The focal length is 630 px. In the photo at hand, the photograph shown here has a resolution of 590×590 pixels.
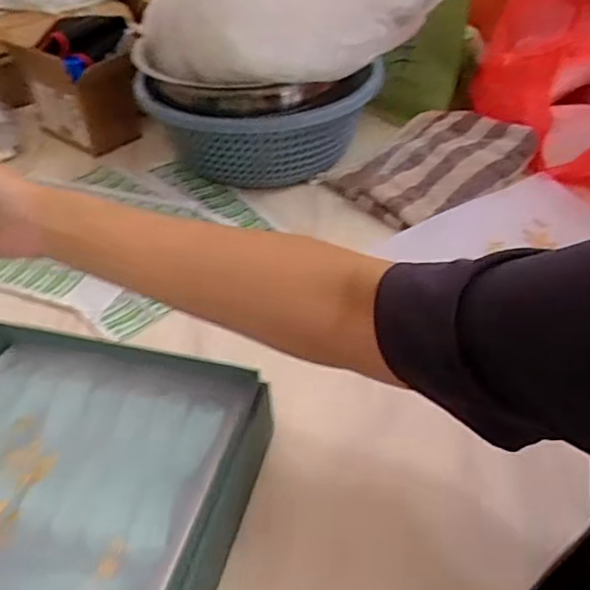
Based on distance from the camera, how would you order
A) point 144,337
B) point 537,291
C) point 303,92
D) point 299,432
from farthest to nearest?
point 303,92
point 144,337
point 299,432
point 537,291

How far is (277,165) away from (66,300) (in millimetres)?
300

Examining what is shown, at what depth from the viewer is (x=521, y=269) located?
1.129ft

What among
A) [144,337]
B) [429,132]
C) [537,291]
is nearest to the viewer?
[537,291]

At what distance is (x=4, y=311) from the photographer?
2.182 ft

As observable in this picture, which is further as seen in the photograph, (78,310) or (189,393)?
(78,310)

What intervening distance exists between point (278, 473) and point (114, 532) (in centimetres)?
15.4

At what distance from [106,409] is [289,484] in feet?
0.516

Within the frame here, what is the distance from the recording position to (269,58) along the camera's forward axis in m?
0.622

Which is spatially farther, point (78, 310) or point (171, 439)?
point (78, 310)

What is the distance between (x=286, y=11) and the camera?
1.881 ft

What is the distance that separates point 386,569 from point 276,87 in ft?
1.638

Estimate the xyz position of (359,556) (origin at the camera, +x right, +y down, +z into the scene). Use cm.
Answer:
(4.8, 19.5, 47.3)

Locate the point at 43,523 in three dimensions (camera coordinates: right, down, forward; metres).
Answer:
(-0.161, 0.146, 0.405)

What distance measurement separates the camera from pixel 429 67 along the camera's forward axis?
3.047ft

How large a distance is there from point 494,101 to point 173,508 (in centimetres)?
68.4

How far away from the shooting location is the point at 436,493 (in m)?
0.497

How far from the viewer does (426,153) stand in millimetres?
810

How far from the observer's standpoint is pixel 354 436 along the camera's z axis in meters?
0.531

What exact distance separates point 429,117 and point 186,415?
0.591 m

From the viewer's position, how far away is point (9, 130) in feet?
2.915

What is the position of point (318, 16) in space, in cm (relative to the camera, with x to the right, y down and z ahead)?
(2.1, -25.8, 58.4)

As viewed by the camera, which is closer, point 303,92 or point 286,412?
point 286,412
